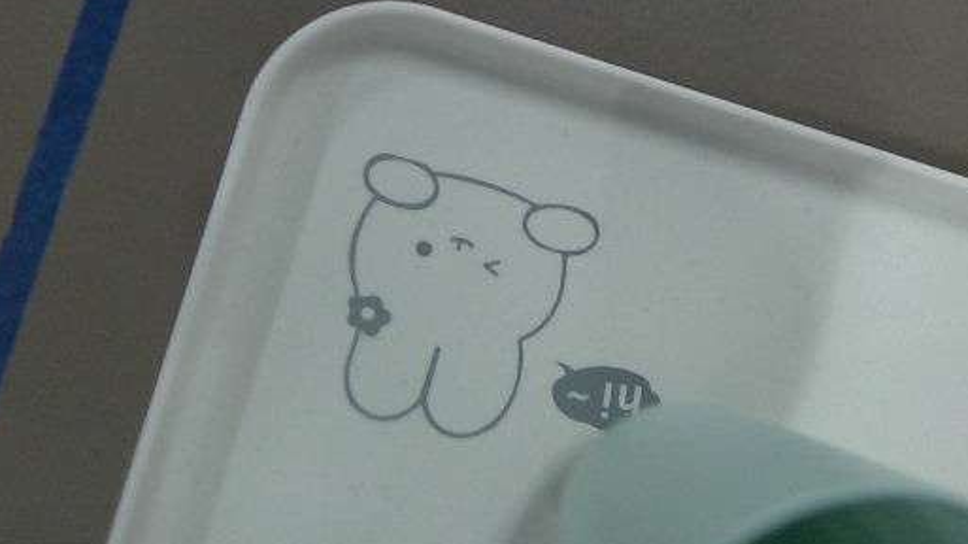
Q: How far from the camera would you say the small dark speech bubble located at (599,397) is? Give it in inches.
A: I'd say 8.3in.
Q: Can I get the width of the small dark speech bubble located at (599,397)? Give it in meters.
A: 0.015m
